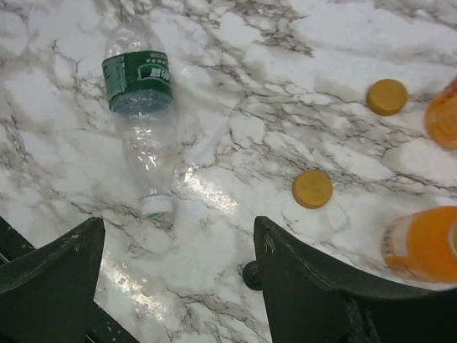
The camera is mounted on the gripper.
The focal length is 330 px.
If this photo were printed on clear film and viewed from the front, would the green label seen at (132, 71) be on the right or left of the orange bottle seen at (418, 244)?
=> left
Sharing only one half of the picture, left or right, which half would mostly leave out the orange bottle seen at (418, 244)?
=> left
Turning the photo 90 degrees so its right edge becomes the bottom, would the green label seen at (132, 71) be above or below the gripper?
=> above
